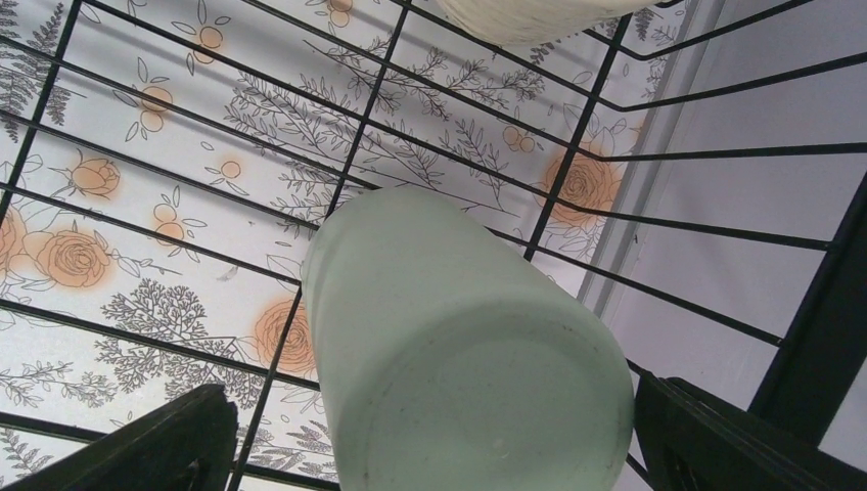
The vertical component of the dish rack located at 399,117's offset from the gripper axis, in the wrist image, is 1.5 inches up.
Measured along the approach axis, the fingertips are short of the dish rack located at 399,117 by 6.1 inches.
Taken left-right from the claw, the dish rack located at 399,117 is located 0.9 inches left.
